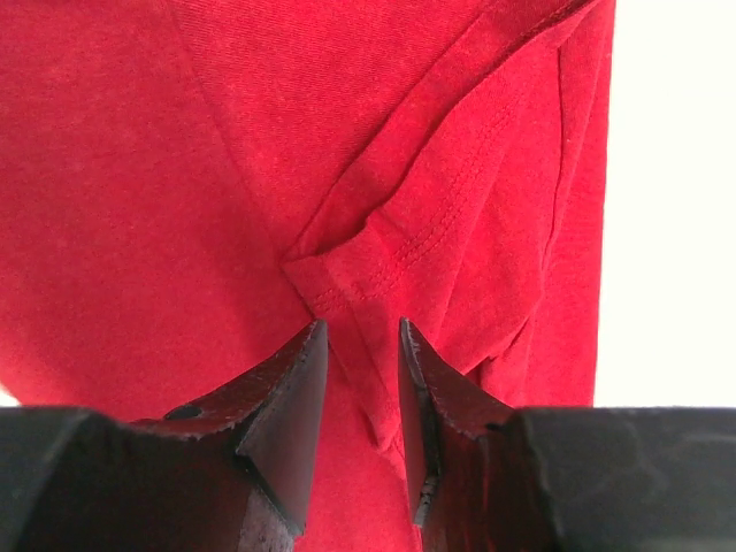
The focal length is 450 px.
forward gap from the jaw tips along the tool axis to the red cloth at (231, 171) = 36 millimeters.
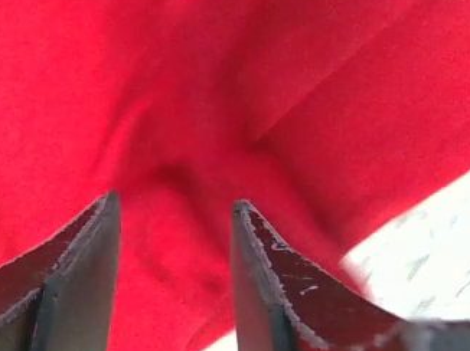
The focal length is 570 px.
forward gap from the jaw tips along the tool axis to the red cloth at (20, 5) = 80 millimeters.
